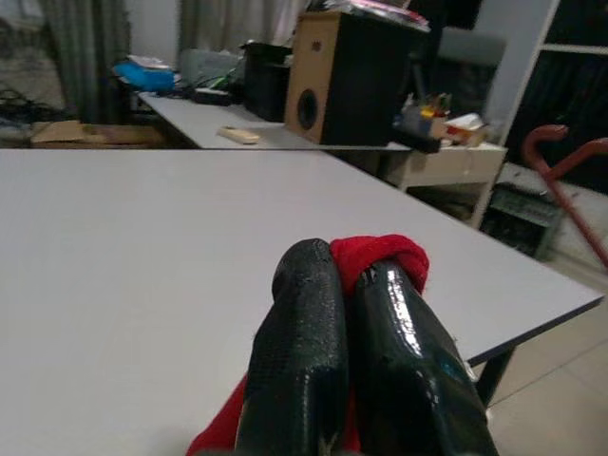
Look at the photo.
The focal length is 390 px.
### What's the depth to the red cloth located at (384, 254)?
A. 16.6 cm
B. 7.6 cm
B

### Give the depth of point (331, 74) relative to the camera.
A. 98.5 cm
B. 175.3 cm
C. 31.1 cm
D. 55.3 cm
A

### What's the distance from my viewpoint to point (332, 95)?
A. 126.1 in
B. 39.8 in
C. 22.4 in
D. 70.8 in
B

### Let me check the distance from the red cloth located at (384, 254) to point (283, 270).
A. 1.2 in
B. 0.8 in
B

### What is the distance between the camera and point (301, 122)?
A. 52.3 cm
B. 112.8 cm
B

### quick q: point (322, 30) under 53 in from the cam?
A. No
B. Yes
B

